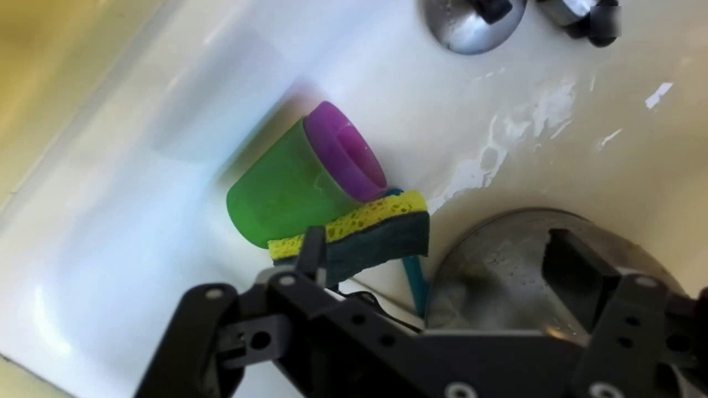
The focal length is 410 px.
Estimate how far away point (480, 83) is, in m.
0.315
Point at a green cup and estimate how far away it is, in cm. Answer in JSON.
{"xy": [289, 197], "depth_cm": 26.8}
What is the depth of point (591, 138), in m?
0.335
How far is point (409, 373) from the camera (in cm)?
7.3
